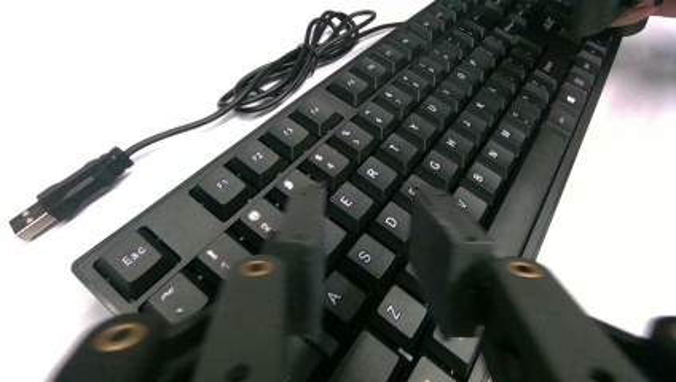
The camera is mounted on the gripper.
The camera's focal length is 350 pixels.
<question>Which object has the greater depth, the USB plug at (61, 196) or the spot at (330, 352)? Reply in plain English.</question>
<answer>I'd go with the USB plug at (61, 196).</answer>
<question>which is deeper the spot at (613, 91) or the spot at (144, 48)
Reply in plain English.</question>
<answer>It would be the spot at (613, 91).</answer>
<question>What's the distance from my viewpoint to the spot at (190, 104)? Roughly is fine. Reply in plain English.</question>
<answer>18 cm or so.</answer>
